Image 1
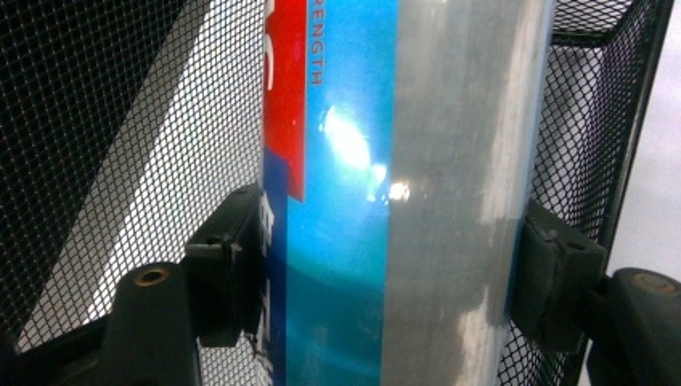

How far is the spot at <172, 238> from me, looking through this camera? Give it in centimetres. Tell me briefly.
Somewhere near 23.0 centimeters.
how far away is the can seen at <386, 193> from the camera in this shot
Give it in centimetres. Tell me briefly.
I'd say 5.1 centimeters.
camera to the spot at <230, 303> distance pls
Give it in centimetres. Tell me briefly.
Roughly 6.9 centimeters.
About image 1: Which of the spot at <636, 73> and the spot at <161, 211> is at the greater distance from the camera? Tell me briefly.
The spot at <161, 211> sits farther back.
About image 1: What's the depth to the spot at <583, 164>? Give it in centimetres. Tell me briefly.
About 14.4 centimeters from the camera.
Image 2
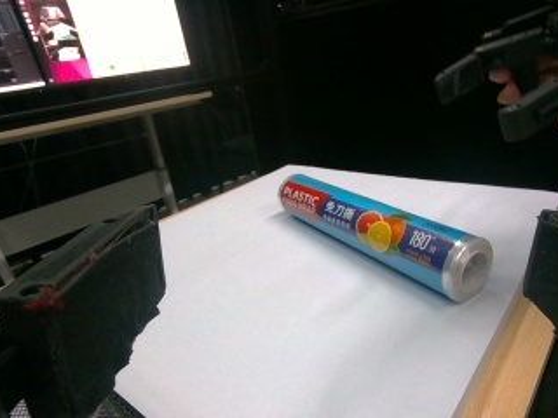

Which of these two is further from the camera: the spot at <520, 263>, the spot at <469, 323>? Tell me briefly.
The spot at <520, 263> is farther.
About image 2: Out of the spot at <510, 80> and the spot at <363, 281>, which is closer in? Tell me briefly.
I'd say the spot at <510, 80>.
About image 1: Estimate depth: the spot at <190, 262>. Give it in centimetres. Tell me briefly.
Approximately 6.7 centimeters.
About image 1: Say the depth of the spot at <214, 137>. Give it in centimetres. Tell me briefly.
Somewhere near 23.1 centimeters.
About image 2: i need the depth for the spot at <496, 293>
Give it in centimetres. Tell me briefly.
I'd estimate 32.9 centimeters.
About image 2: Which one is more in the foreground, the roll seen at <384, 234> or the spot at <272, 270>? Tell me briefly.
The roll seen at <384, 234> is nearer the lens.
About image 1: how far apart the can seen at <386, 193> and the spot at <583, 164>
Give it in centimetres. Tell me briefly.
Approximately 13.3 centimeters.
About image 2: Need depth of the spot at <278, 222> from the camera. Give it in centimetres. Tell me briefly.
It's about 55.6 centimeters away.
